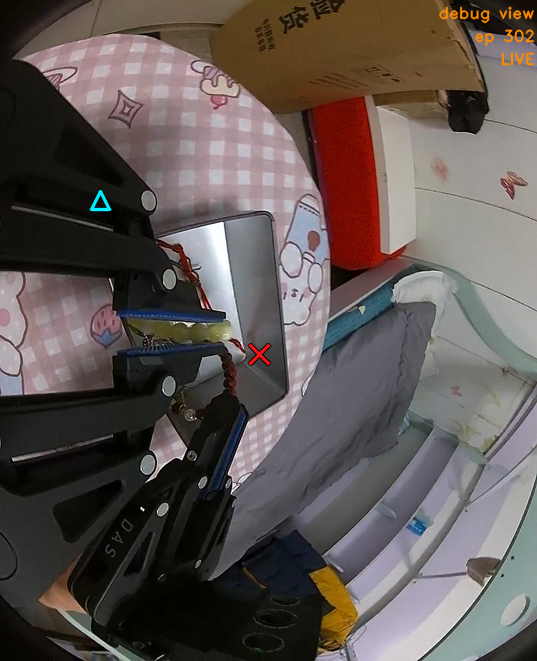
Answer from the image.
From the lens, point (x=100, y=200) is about 46 mm away.
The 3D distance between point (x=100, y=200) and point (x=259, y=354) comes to 180 mm.
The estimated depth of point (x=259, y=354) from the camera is 216 mm.
